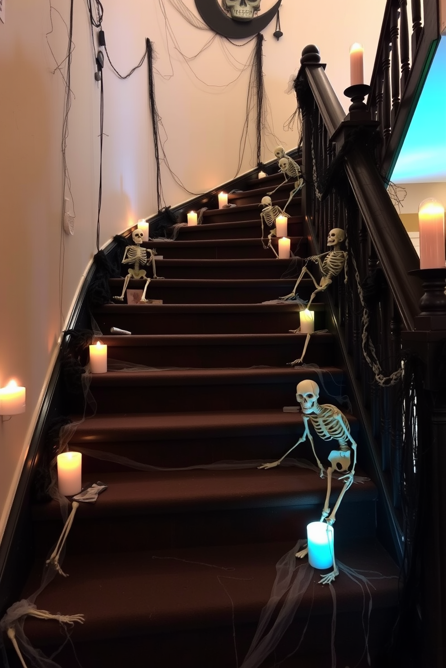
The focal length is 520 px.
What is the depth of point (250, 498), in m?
1.494
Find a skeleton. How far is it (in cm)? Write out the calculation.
Pixel: (337, 458)
Edges: (317, 384), (335, 576)
Size in pixels = √((335 - 317)² + (576 - 384)²) = 193 px
Physical size ≈ 57.4 cm
Depth = focal length · physical size / size in pixels = 520 · 57.4 / 193 = 154.7 cm
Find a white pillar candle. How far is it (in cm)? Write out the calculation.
Pixel: (320, 544)
Edges: (319, 521), (322, 569)
Size in pixels = √((322 - 319)² + (569 - 521)²) = 48 px
Physical size ≈ 12.4 cm
Depth = focal length · physical size / size in pixels = 520 · 12.4 / 48 = 134.3 cm
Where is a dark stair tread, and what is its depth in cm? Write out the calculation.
Pixel: (193, 588)
Edges: (38, 602), (396, 572)
Size in pixels = √((396 - 38)² + (602 - 572)²) = 359 px
Physical size ≈ 91.5 cm
Depth = focal length · physical size / size in pixels = 520 · 91.5 / 359 = 132.5 cm
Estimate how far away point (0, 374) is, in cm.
139.8
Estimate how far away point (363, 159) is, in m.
1.701
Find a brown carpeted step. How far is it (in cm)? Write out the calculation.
Pixel: (203, 502)
Edges: (35, 520), (374, 499)
Size in pixels = √((374 - 35)² + (520 - 499)²) = 340 px
Physical size ≈ 98.8 cm
Depth = focal length · physical size / size in pixels = 520 · 98.8 / 340 = 151.1 cm
